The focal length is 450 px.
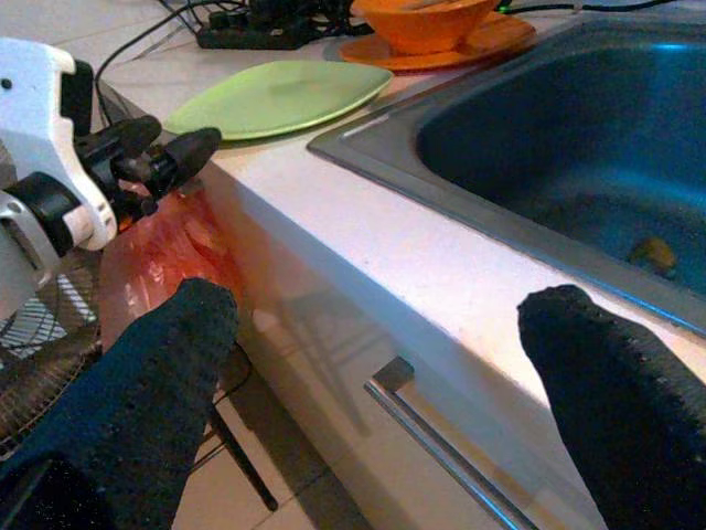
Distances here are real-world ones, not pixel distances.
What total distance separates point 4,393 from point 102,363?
24.87 inches

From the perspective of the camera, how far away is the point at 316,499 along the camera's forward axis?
33.07 inches

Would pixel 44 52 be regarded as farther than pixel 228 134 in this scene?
No

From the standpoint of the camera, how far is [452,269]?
0.229 m

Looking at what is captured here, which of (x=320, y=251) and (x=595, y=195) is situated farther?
(x=595, y=195)

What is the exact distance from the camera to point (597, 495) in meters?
0.076

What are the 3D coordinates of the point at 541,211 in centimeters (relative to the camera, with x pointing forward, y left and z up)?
(50.2, -22.1, 5.5)

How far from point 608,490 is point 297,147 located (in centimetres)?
34.6

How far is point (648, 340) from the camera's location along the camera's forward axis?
0.235ft

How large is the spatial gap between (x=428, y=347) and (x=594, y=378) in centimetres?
14.1

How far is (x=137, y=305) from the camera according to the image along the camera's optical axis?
52.7 centimetres

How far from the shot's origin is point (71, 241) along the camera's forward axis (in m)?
0.258

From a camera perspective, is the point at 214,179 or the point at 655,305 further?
the point at 214,179

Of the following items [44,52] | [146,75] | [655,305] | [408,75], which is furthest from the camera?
[146,75]

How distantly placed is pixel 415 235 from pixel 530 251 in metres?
0.064

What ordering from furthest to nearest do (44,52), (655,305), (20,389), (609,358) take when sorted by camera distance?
(20,389) → (44,52) → (655,305) → (609,358)

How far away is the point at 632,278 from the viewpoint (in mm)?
201

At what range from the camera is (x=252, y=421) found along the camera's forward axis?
3.169 ft

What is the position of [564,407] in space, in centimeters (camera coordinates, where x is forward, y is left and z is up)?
(8.5, -4.2, -2.9)

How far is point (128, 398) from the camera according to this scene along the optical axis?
0.062m

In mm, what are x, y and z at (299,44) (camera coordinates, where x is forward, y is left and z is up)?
(662, 74, 324)

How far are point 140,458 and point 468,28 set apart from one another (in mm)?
529

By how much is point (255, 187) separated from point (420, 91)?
0.204 m
